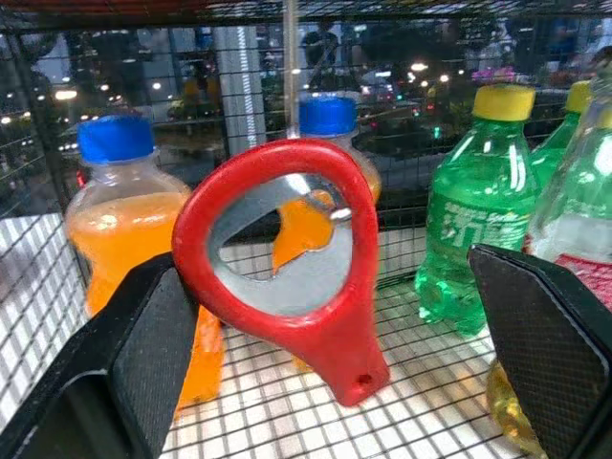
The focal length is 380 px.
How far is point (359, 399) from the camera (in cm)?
10.2
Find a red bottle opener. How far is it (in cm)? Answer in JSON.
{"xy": [313, 310], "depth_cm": 8.9}
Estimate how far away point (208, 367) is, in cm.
21.2
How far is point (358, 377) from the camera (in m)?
0.100
